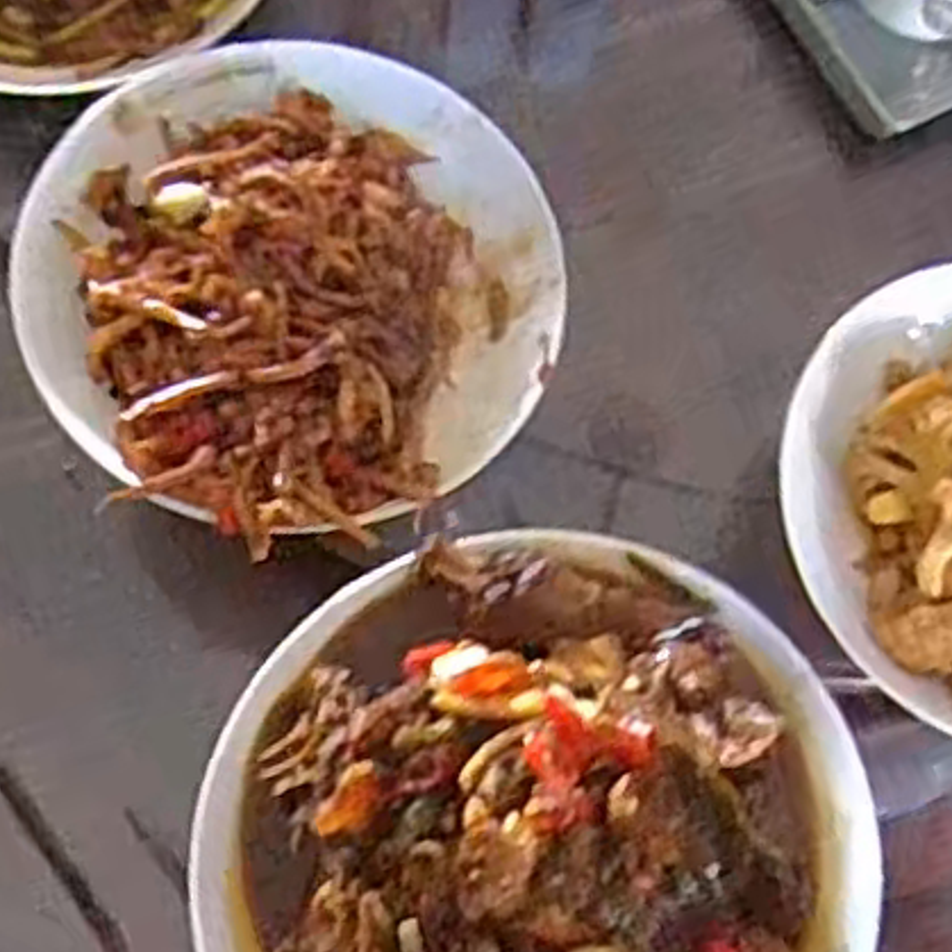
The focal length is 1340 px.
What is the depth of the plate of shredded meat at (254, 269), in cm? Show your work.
Opposite edges: (9, 303), (568, 303)
Actual span ≈ 21.3 cm
Span in pixels = 568 - 9 = 559 px
Depth = focal length * actual span / span in pixels = 1340 * 21.3 / 559 = 51.1 cm
